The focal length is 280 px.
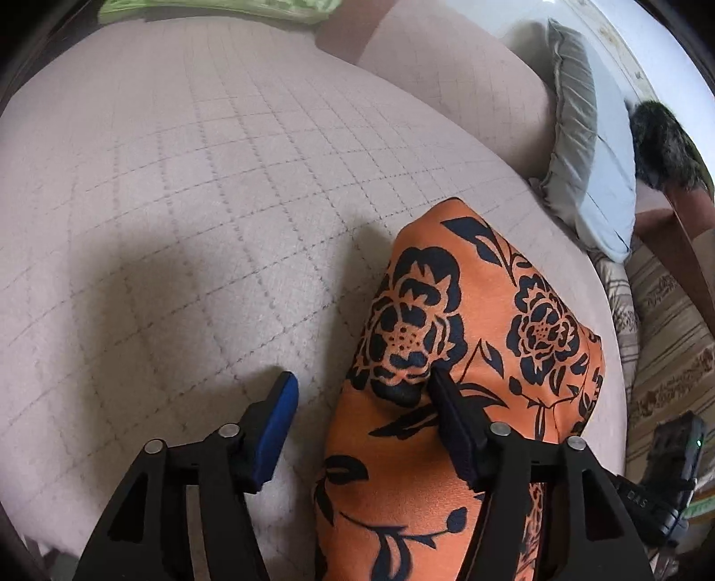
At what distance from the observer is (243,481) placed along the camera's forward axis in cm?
6.2

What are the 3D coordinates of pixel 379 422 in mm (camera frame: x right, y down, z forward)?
(9, 50, 105)

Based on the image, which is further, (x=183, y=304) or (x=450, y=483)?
(x=183, y=304)

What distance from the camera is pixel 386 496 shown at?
0.082 metres

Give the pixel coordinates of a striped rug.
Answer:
[661,335]

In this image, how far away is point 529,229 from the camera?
1.127ft

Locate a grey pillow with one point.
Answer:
(576, 134)

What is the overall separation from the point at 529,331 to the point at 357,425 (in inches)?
4.41

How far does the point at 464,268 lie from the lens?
0.125 m

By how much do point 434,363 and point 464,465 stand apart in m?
0.052

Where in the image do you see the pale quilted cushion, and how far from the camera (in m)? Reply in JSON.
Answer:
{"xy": [179, 201], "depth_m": 0.135}

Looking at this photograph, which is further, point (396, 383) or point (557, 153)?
point (557, 153)

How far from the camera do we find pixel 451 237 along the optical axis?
0.127 meters

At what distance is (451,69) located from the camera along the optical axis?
35.1 cm

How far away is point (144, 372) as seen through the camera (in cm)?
9.4

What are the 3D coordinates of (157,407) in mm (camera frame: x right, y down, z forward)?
(-88, 48, 91)

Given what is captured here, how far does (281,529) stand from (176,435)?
6.5 cm

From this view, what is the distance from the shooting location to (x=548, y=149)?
16.31 inches

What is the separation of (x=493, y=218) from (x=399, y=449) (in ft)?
0.949

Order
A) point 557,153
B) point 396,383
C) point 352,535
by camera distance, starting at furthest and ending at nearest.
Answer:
point 557,153, point 396,383, point 352,535
